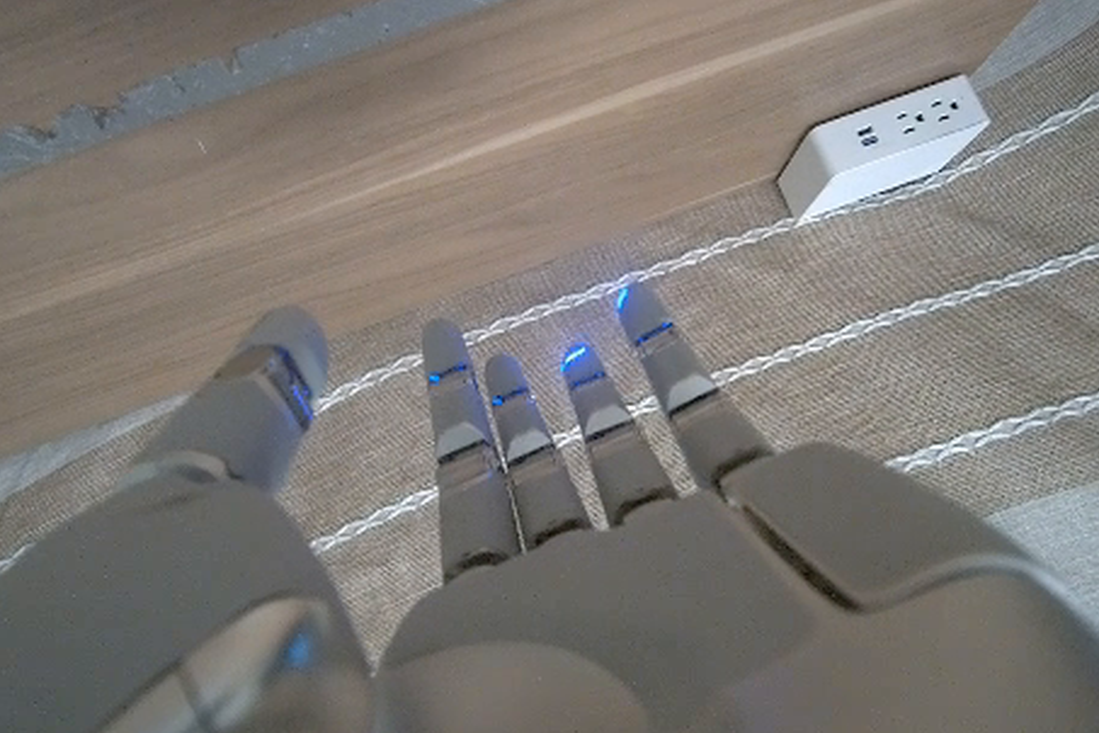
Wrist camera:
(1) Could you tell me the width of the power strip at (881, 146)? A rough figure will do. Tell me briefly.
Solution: Around 7 cm, I'd say.
